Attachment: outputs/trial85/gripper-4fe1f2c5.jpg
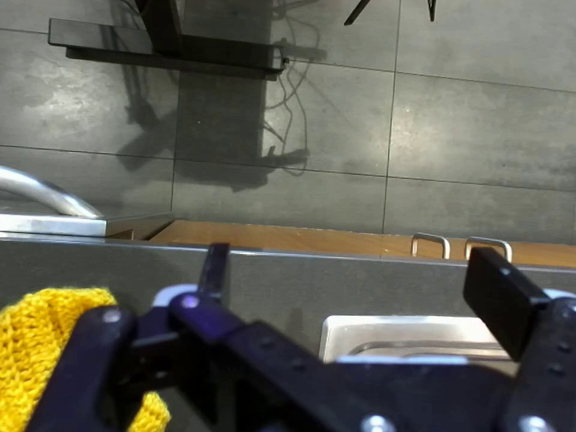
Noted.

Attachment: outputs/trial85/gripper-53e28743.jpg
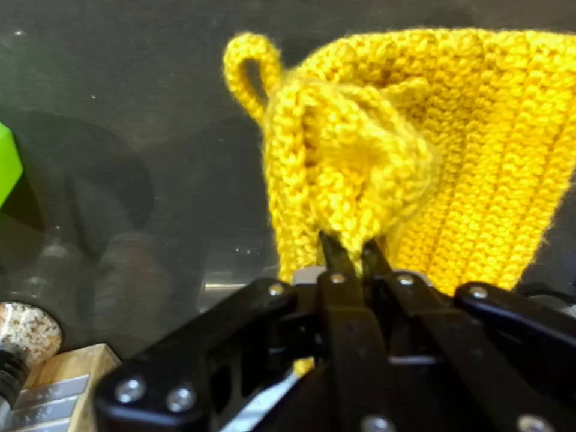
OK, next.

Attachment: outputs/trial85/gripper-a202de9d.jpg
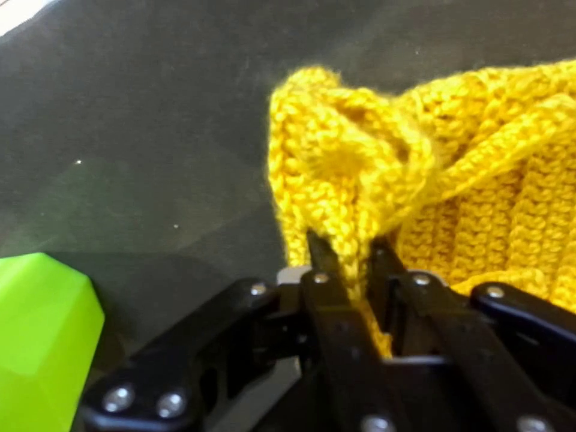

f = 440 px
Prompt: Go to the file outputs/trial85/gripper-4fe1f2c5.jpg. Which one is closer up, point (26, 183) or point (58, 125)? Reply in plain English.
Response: Looks like point (26, 183).

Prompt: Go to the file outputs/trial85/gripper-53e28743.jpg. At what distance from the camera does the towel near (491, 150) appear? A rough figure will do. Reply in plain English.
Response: 194 millimeters from the camera.

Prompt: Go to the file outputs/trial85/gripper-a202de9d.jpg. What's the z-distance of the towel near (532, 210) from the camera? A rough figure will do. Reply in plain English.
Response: 187 millimeters or so.

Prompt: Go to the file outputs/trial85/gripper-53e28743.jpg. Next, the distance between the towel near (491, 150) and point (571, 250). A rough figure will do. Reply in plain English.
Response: Approximately 172 millimeters.

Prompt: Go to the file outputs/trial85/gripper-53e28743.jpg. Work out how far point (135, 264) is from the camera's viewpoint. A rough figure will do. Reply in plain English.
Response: Its depth is about 305 millimeters.

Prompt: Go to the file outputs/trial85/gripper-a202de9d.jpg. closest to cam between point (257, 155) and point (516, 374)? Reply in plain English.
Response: That's point (516, 374).

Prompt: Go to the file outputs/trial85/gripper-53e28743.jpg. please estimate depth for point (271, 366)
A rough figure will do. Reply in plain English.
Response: The camera is 122 millimeters from point (271, 366).

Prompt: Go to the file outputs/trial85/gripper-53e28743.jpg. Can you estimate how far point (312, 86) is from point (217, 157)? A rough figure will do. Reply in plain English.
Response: Close to 117 millimeters.

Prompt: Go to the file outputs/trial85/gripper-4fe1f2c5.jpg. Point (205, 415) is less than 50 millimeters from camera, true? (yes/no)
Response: no

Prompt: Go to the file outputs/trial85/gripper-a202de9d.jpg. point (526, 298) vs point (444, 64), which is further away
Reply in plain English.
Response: Point (444, 64) lies farther out.

